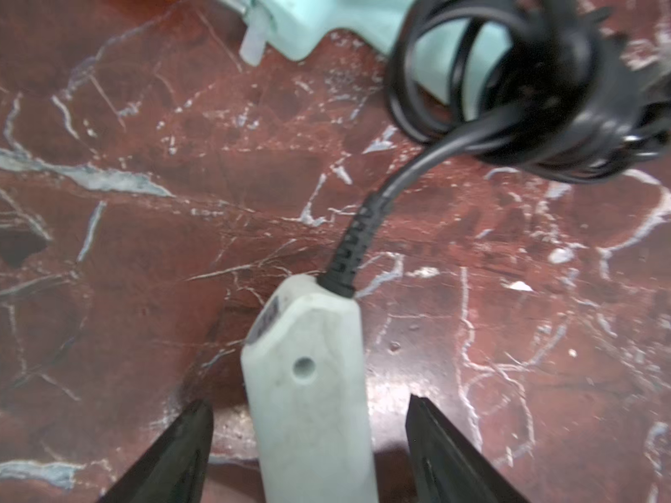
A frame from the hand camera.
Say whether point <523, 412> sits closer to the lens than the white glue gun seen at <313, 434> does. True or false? false
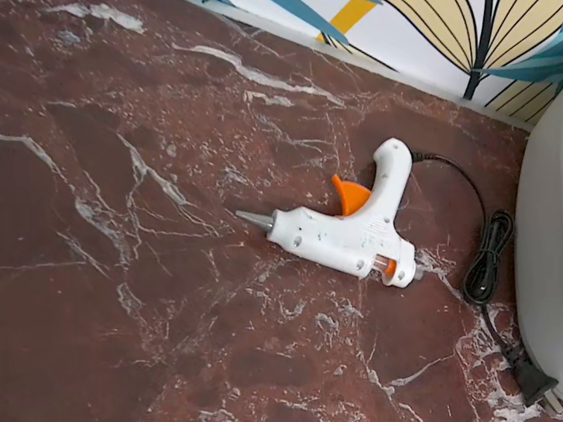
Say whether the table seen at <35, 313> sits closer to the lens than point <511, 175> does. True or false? true
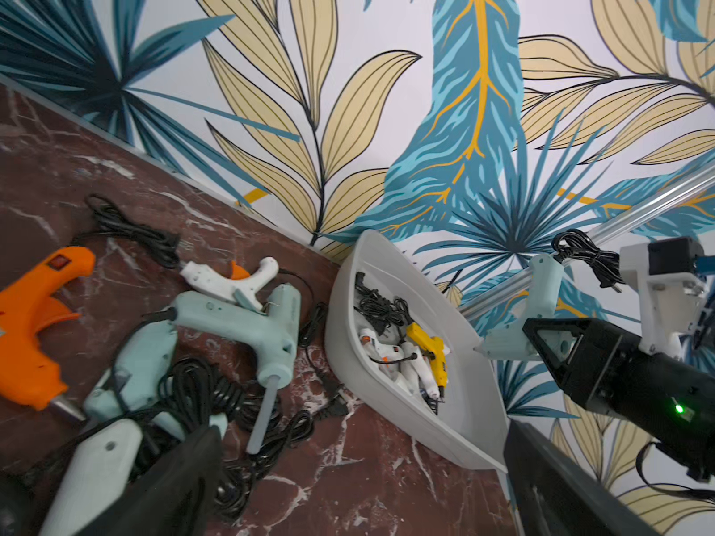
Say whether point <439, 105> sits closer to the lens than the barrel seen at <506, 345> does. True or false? false
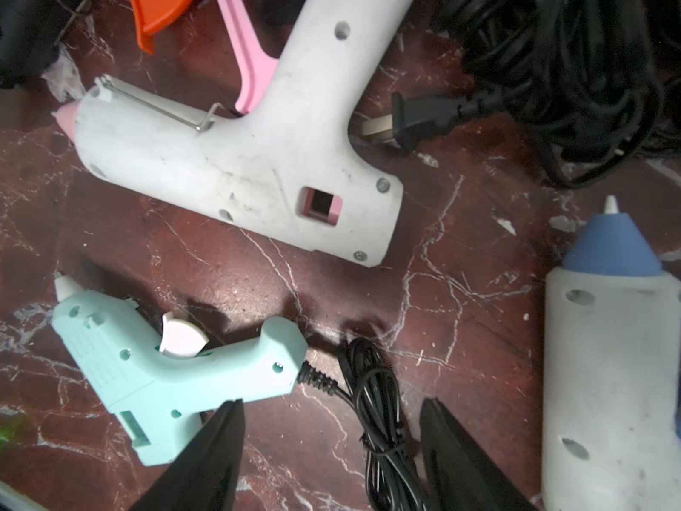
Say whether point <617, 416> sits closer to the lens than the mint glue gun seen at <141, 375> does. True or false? true
